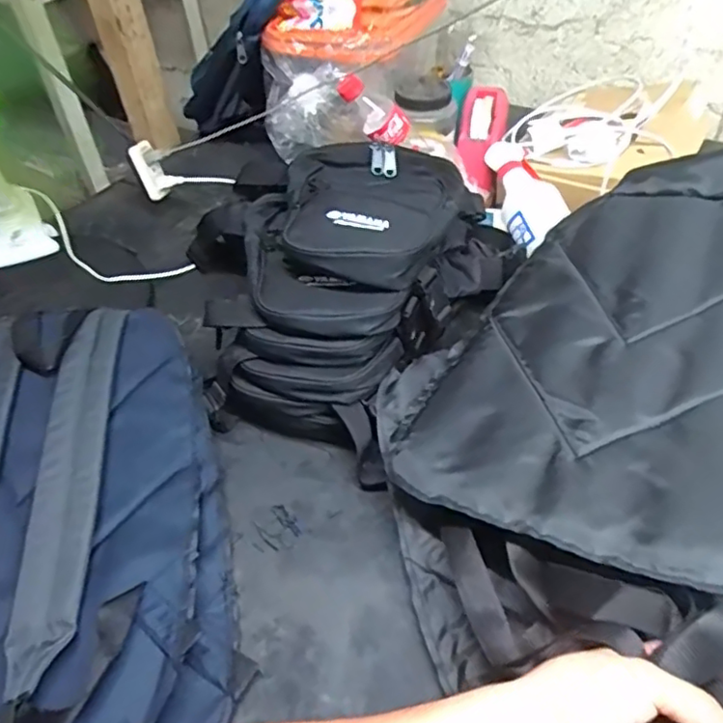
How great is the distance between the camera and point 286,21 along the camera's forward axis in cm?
90.3

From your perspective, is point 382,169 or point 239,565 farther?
point 382,169

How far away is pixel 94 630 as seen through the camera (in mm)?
469

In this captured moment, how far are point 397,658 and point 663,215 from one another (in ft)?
1.635

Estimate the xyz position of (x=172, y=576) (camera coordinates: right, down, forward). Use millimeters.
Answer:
(-149, 170, 496)

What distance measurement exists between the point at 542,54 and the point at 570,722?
1.153 metres

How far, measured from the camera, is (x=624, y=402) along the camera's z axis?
0.494 m

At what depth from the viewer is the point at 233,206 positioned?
78.2cm

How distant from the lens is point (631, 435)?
0.468m

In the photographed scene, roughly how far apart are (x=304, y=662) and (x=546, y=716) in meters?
0.238

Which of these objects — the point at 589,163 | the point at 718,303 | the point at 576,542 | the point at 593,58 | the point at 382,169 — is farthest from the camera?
the point at 593,58

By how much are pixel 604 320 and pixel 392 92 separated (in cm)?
54.3

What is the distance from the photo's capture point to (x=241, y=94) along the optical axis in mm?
1031

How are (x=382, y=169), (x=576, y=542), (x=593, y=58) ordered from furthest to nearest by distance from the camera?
1. (x=593, y=58)
2. (x=382, y=169)
3. (x=576, y=542)

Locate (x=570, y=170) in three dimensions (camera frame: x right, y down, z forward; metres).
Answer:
(0.289, -0.264, 0.843)

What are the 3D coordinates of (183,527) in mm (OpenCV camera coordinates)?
(-150, 140, 529)

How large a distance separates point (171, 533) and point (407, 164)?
0.476 meters

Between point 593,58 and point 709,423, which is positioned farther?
point 593,58

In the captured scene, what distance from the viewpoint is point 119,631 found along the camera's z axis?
0.462m

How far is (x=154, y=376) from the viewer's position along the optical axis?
2.121 feet

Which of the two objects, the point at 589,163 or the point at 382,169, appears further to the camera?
the point at 589,163

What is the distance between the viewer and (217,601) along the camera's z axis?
20.04 inches

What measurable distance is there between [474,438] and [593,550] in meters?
0.133
